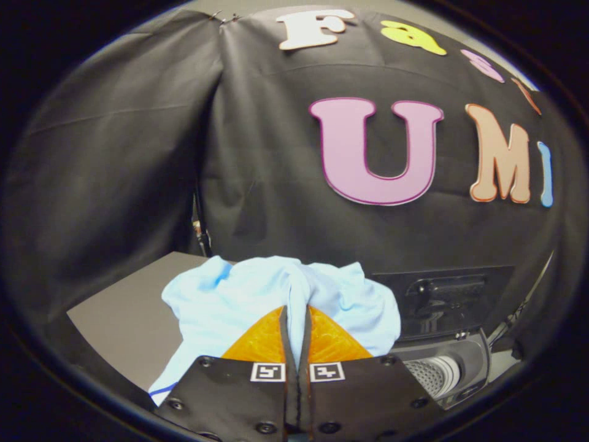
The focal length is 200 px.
sensor-to-pixel x=242, y=345 distance (millimeters) ... 79
pixel x=428, y=102 to pixel x=242, y=212 straight line (millimeters) ... 573
camera depth of pixel x=384, y=171 (millimeters) ... 416
